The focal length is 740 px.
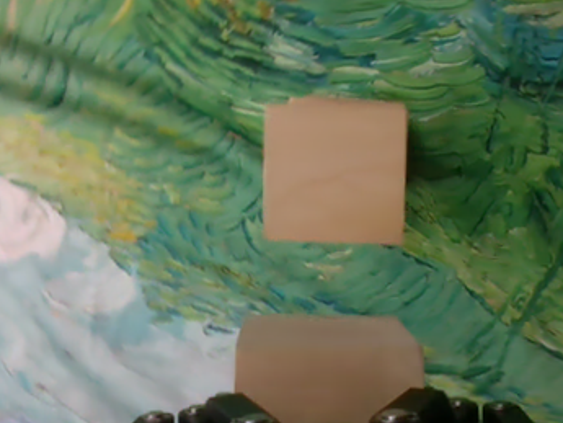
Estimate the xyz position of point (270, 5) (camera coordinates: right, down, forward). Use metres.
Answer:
(-0.008, -0.150, 0.536)

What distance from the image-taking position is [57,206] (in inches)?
22.59

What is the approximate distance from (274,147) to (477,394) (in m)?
0.321

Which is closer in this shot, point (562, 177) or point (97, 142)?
point (562, 177)

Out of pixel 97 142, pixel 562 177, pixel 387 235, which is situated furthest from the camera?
pixel 97 142

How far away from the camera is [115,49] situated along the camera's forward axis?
55.5cm

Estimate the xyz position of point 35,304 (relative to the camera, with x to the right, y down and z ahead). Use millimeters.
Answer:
(-188, 71, 584)

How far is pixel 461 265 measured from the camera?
0.537 metres

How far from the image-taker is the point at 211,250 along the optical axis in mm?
560

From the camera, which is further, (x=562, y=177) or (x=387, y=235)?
(x=562, y=177)

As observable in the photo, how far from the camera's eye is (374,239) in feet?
1.015

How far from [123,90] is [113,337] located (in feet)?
0.614

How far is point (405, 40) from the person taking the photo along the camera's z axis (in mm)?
526

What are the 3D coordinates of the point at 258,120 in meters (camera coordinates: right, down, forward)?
(-0.017, -0.068, 0.547)

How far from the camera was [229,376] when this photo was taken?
1.869ft

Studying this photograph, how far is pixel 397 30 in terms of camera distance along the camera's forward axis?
20.71 inches

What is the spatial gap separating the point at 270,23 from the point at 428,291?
22.9cm

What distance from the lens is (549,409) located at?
0.538 m

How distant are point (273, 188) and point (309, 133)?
0.028m

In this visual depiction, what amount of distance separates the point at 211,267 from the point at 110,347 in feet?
0.331

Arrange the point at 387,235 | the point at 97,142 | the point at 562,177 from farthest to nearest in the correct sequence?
the point at 97,142
the point at 562,177
the point at 387,235

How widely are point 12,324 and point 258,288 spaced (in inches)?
7.62

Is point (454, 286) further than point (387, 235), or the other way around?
point (454, 286)
